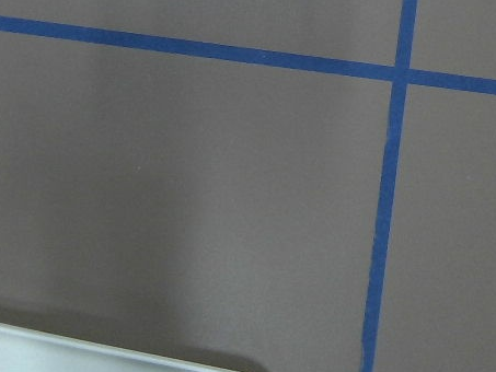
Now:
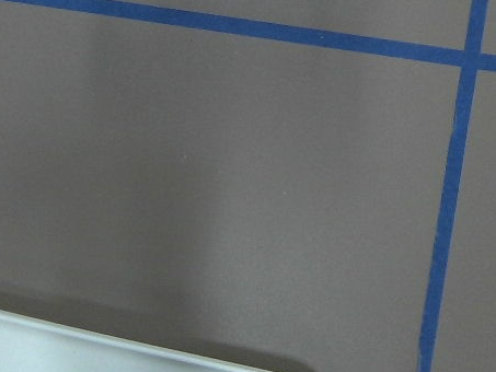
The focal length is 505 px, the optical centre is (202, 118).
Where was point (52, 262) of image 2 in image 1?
[18, 270]
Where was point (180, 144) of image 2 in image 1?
[136, 158]
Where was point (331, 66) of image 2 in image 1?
[273, 83]
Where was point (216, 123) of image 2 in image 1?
[169, 137]
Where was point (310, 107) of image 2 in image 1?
[255, 121]
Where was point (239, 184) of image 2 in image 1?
[191, 193]
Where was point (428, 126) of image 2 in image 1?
[364, 136]
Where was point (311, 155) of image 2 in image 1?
[257, 165]
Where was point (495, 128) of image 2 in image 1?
[425, 137]
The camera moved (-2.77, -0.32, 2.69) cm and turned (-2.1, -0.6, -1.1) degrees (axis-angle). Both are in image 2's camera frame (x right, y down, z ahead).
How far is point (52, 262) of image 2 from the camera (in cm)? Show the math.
In image 1: (18, 270)
Lens distortion: small
Without the rotation = (18, 270) rotated by (2.1, 0.6, 1.1) degrees = (23, 246)
Shift in x = 23 - 52 = -29 px
Pixels from centre = 23 - 202 = -179 px
Depth = (focal length * move right - pixels from centre * move ahead) / shift = (505 * (-2.77) - (-179) * 2.69) / (-29) = (-1398.85 - (-481.51)) / (-29) = -917.34 / (-29) = 31.6 cm
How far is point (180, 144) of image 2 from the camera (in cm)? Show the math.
In image 1: (136, 158)
Lens distortion: small
Without the rotation = (136, 158) rotated by (2.1, 0.6, 1.1) degrees = (141, 138)
Shift in x = 141 - 180 = -39 px
Pixels from centre = 141 - 202 = -61 px
Depth = (focal length * move right - pixels from centre * move ahead) / shift = (505 * (-2.77) - (-61) * 2.69) / (-39) = (-1398.85 - (-164.09)) / (-39) = -1234.76 / (-39) = 31.7 cm
